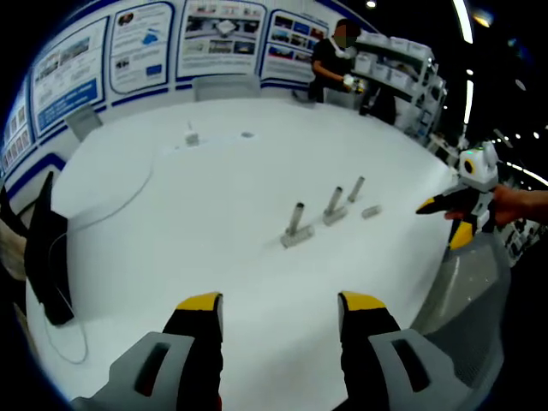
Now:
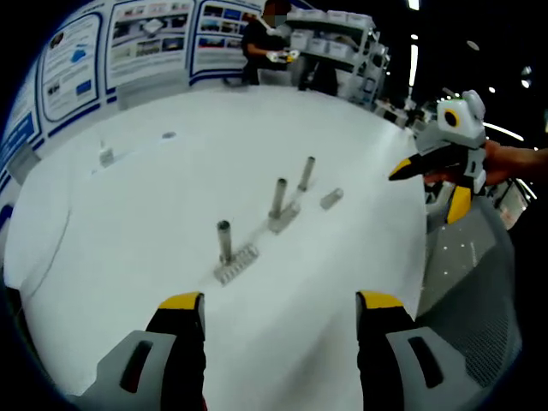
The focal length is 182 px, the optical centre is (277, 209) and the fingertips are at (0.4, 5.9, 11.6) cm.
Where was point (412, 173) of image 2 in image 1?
[435, 209]
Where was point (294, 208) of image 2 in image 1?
[342, 211]
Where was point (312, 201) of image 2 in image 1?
[356, 210]
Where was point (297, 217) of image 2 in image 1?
[343, 219]
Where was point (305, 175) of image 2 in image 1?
[354, 190]
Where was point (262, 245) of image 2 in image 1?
[316, 230]
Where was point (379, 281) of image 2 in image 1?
[393, 287]
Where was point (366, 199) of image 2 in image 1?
[399, 218]
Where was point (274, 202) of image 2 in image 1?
[330, 203]
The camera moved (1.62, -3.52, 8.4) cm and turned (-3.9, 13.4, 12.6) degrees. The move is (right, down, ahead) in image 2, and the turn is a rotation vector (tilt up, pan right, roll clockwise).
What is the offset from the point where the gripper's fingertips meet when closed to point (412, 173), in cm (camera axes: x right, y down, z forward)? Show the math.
Same point in image 1: (435, 209)
Lens distortion: too large to triangulate
Depth ≈ 22.4 cm
Right of the camera ≈ 21.2 cm
Down from the camera ≈ -5.7 cm
Offset = (right, down, depth) - fingertips = (21.2, -5.7, 22.4) - (0.4, 5.9, 11.6) = (20.8, -11.6, 10.8) cm
Between the fingers? no
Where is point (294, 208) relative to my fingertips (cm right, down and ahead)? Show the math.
Same point in image 1: (342, 211)
Lens distortion: too large to triangulate
Depth ≈ 24.6 cm
Right of the camera = (x - centre x) · depth / focal length = (294 - 277) · 24.6 / 182 = 2.3 cm
Down from the camera = (y - centre y) · depth / focal length = (208 - 209) · 24.6 / 182 = -0.1 cm
Offset = (right, down, depth) - fingertips = (2.3, -0.1, 24.6) - (0.4, 5.9, 11.6) = (1.9, -6.0, 13.0) cm
Between the fingers? no
